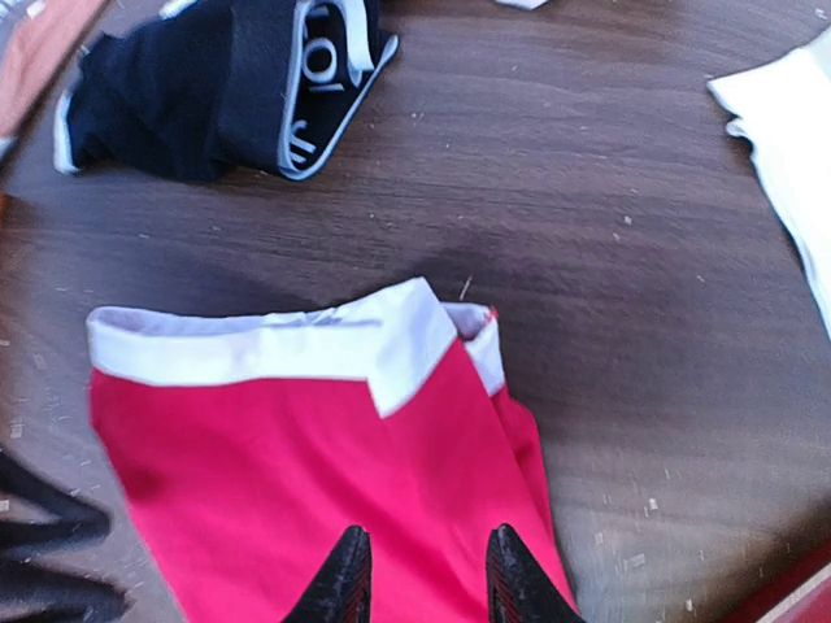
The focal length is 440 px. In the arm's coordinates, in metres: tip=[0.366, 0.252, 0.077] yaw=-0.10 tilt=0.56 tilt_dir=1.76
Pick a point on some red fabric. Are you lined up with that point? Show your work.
Red fabric: pixel (285, 482)
Going straight down, the gripper lands at: (447, 503)
Error right in the picture ≈ -0.065 m
Error up in the picture ≈ -0.002 m
Picture right, in the arm's axes = (cos(yaw), sin(yaw)) = (cos(-0.10), sin(-0.10)) = (0.995, -0.100)
Picture up, in the arm's axes = (-sin(yaw), cos(yaw)) = (0.100, 0.995)
Move = error right · picture right + error up · picture up = -0.065 · (0.995, -0.100) + (-0.002) · (0.100, 0.995) = (-0.065, 0.005) m
New position = tip + move = (0.366, 0.252) + (-0.065, 0.005) = (0.301, 0.257) m
Length of the move = √((-0.065)² + 0.005²) = 0.065 m
Lined up (within 0.02 m)? 0.065 ≥ 0.02, so no
